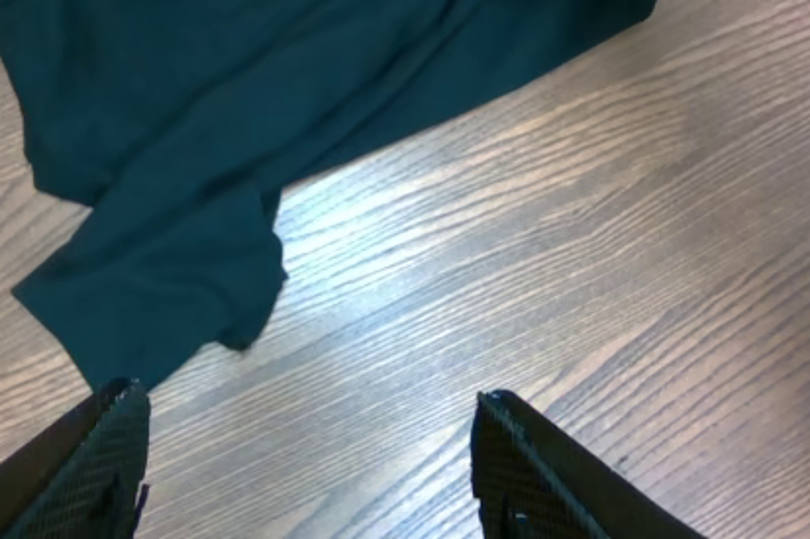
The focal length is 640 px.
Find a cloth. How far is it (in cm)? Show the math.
Position in the image: (250, 28)
Edge pixels: (32, 167), (648, 14)
Apparent span = sqrt((648 - 32)^2 + (167 - 14)^2) = 635 px
Real span: about 47.7 cm
Distance from the camera = focal length * real span / apparent span = 640 * 47.7 / 635 = 48.1 cm
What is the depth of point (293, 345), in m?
0.432
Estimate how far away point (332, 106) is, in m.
0.464
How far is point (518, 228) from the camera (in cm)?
45.4
